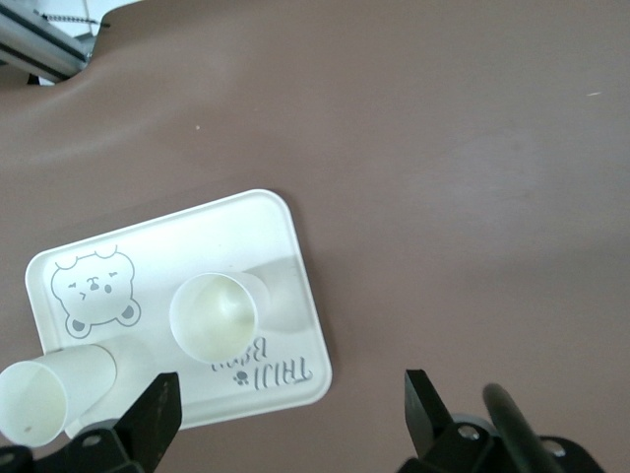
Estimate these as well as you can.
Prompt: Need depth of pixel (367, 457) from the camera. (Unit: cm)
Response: 38.5 centimeters

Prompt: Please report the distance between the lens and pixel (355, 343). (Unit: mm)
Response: 384 millimeters

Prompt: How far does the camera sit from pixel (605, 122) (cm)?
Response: 34.8 centimeters

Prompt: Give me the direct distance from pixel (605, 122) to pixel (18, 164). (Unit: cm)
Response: 61.1 centimeters

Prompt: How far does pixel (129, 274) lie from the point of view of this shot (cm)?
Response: 41.4 centimeters

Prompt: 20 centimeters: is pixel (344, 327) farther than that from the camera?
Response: Yes

